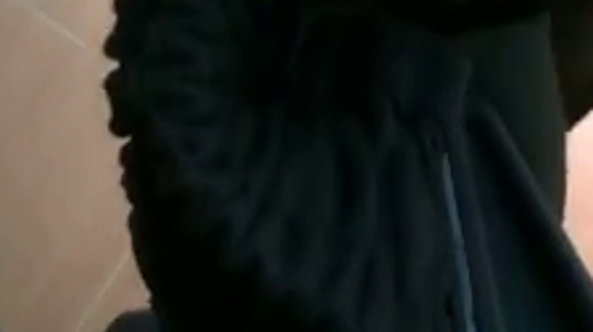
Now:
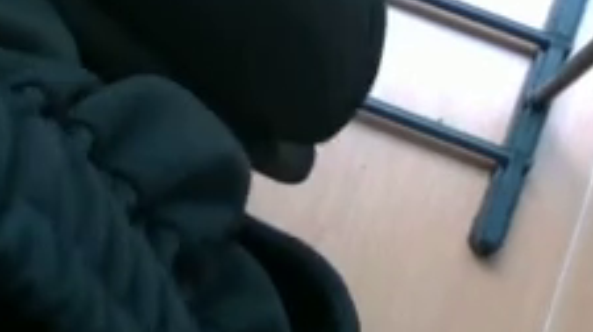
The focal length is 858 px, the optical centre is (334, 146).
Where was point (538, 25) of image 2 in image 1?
out of view
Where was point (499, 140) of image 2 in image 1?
out of view
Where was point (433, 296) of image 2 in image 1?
out of view
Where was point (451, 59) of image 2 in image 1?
out of view
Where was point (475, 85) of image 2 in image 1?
out of view
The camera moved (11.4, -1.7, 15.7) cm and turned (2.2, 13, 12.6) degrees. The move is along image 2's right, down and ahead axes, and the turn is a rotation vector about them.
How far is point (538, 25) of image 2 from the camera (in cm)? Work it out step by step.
In image 1: out of view, so can't triangulate
Depth by eye ≈ 112.1 cm
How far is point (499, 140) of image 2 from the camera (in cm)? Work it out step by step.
In image 1: out of view, so can't triangulate
Depth by eye ≈ 109.4 cm
